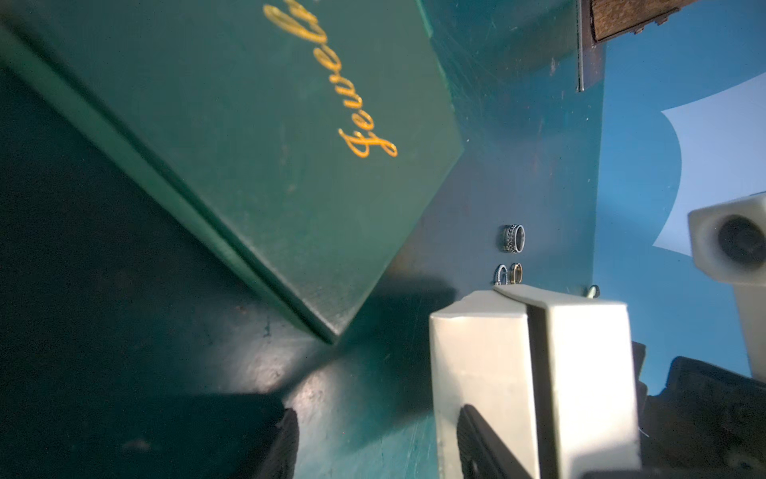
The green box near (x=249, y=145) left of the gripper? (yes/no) yes
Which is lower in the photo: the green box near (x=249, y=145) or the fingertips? the fingertips
